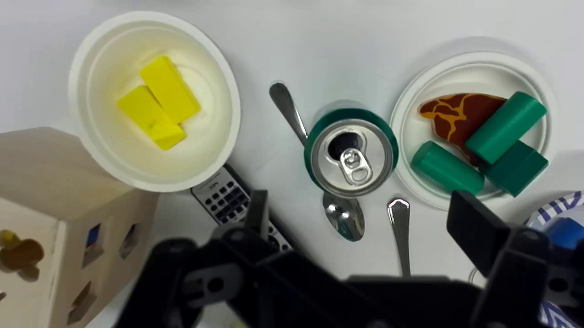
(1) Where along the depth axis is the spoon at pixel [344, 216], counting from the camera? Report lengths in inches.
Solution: 13.2 inches
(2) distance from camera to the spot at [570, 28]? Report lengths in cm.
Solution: 28.9 centimeters
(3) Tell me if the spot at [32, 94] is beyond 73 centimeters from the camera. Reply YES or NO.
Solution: NO
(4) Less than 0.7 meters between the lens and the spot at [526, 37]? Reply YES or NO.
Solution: YES
